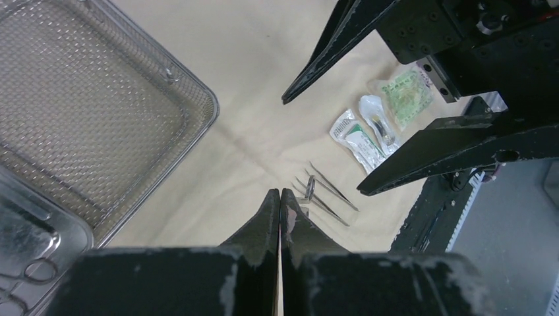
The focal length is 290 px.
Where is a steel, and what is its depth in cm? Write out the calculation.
Position in the image: (103, 125)
Endpoints: (12, 171), (137, 26)
Apparent span = sqrt((137 - 12)**2 + (171 - 26)**2) = 191 px
Real span ~ 19.7 cm
Depth = focal length * real span / apparent span = 290 * 19.7 / 191 = 29.9 cm
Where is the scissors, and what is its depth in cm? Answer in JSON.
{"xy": [24, 278], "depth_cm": 28.3}
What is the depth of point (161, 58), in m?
0.294
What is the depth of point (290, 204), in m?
0.115
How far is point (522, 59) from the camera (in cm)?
12.8
